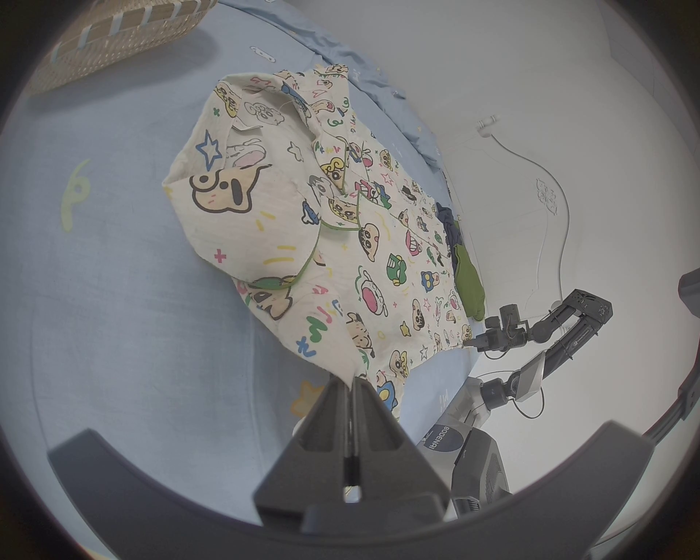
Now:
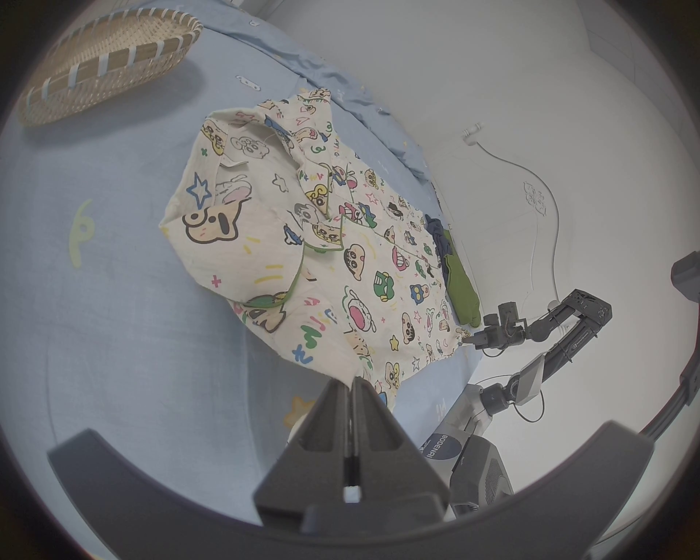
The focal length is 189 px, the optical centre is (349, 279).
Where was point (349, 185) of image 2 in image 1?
[364, 163]
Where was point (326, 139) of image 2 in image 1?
[343, 114]
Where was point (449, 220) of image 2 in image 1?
[459, 211]
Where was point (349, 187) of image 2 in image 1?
[365, 165]
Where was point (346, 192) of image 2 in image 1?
[362, 170]
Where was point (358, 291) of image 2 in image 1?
[372, 272]
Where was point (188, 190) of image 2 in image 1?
[197, 148]
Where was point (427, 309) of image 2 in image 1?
[436, 298]
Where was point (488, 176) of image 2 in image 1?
[501, 170]
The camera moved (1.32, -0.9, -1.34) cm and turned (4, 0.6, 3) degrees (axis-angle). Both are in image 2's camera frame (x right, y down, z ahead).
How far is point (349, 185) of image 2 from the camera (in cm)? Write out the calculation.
Same point in image 1: (364, 163)
Lens distortion: too large to triangulate
Depth by eye ~ 31.1 cm
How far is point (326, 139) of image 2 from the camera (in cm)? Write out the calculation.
Same point in image 1: (343, 114)
Lens distortion: too large to triangulate
Depth by eye ~ 29.0 cm
